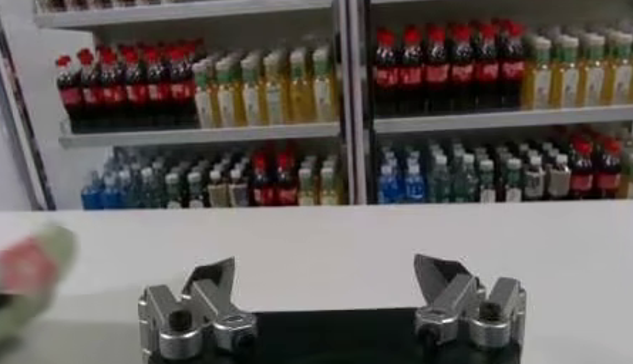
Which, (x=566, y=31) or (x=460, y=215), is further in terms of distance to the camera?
(x=566, y=31)

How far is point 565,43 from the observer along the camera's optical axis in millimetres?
1286

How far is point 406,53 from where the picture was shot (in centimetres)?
134.4

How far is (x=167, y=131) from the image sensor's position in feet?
4.759

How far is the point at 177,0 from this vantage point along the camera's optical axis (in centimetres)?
140.1

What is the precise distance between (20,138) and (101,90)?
1.072m

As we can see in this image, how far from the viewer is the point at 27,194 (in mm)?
2339

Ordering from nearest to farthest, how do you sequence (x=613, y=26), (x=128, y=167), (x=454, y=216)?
(x=454, y=216) < (x=613, y=26) < (x=128, y=167)

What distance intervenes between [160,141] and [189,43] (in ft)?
1.055

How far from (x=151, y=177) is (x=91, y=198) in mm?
219

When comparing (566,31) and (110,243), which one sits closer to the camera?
(110,243)

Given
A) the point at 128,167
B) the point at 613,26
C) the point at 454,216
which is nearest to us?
the point at 454,216

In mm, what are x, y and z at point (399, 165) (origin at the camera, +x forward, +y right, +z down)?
(1518, 267, -52)

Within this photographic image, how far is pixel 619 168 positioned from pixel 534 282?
1.158m

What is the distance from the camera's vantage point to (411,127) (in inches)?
53.74

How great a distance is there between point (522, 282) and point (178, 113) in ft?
4.155

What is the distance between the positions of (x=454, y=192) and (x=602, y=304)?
1.066 metres

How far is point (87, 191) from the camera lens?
1575 millimetres

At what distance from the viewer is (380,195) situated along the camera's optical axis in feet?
4.704

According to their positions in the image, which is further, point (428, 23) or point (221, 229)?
point (428, 23)

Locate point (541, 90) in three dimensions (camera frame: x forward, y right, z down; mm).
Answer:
(1319, 639, -260)

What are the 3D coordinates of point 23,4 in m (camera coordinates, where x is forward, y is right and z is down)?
(1.460, -0.877, -0.529)

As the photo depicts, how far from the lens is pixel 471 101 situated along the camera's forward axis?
54.03 inches
